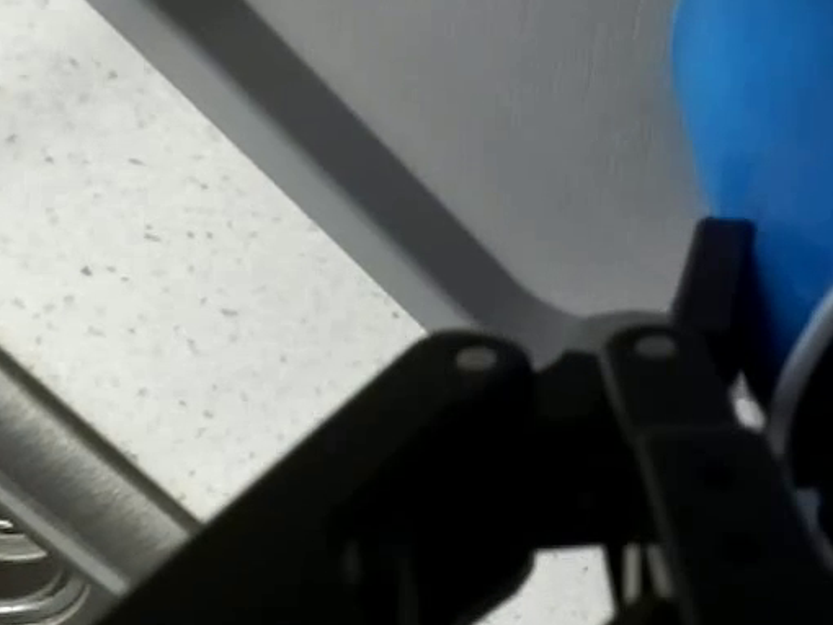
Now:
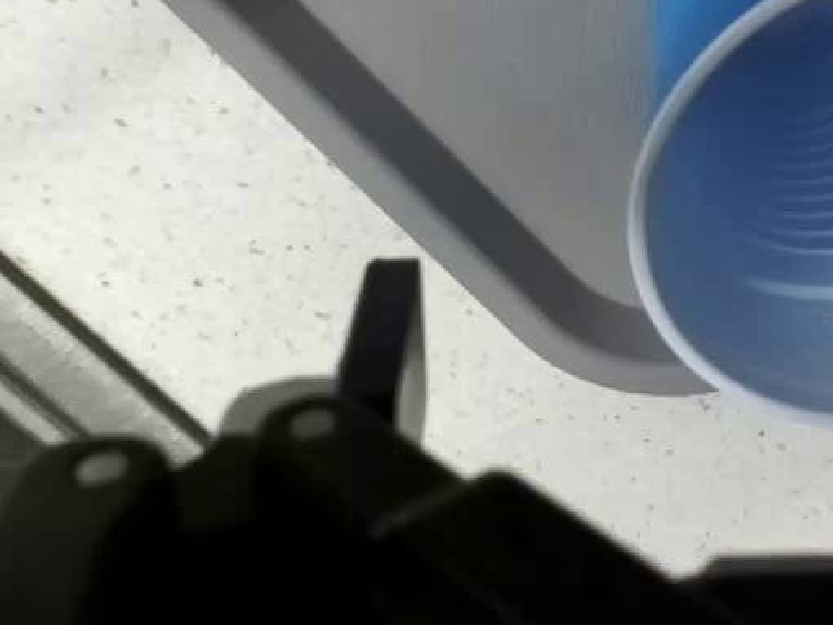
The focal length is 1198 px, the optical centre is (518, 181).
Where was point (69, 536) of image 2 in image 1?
on the gripper
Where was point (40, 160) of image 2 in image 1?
out of view
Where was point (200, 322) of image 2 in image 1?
[95, 313]
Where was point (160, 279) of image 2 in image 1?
[50, 264]
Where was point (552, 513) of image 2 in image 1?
on the gripper
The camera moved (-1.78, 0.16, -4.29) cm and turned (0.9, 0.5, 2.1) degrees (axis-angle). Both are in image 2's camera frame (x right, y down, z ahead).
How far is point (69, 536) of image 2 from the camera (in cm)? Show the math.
In image 1: it moves with the camera, so can't triangulate
Depth by eye ≈ 10.0 cm
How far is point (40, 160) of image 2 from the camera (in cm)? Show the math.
In image 1: out of view, so can't triangulate
Depth by eye ≈ 33.2 cm
